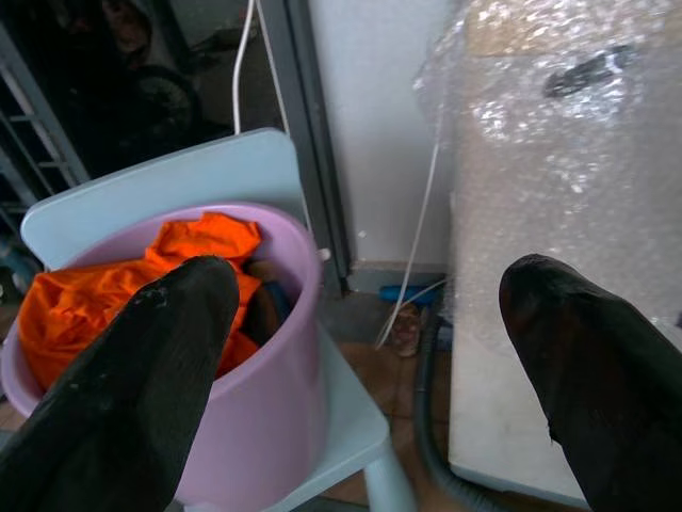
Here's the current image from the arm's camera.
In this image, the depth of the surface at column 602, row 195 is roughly 33 centimetres.
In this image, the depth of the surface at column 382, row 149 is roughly 100 centimetres.
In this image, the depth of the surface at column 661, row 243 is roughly 34 centimetres.
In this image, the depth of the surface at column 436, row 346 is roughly 109 centimetres.
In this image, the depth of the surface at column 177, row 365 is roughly 7 centimetres.
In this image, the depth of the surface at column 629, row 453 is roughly 6 centimetres.
